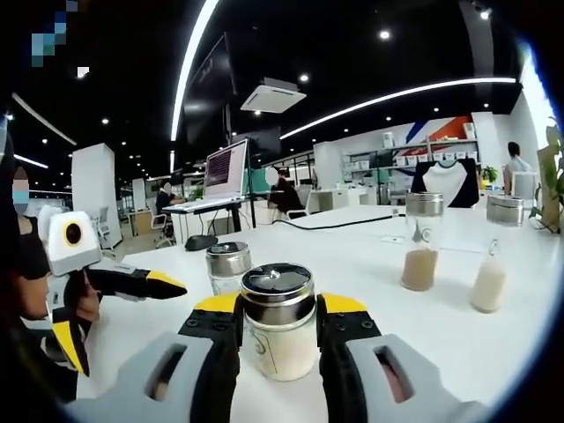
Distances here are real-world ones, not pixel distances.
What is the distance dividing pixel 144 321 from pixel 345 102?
15.499ft

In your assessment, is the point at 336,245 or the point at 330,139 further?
the point at 330,139

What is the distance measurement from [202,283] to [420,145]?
5.223 meters

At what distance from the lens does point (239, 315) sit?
9.0cm

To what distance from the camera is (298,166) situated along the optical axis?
580.5 centimetres

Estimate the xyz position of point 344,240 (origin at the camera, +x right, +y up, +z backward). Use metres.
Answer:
(0.158, -0.072, -0.441)

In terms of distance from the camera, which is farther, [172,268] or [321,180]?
[321,180]

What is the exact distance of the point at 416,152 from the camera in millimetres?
3672

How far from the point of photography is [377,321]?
0.488 ft

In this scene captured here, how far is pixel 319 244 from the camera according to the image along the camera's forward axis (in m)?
0.432

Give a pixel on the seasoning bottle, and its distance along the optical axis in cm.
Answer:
[278, 324], 9.0 cm

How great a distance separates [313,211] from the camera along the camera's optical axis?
4202mm

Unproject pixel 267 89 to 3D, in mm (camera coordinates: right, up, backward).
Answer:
(-205, 1932, -2494)

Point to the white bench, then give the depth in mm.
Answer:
(369,264), 285 mm

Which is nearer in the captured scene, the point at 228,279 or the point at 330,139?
the point at 228,279

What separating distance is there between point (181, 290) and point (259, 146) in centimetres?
194.4

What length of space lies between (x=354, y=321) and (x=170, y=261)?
1.430 ft

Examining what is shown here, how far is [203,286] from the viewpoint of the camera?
26.4cm

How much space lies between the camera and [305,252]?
1.281ft
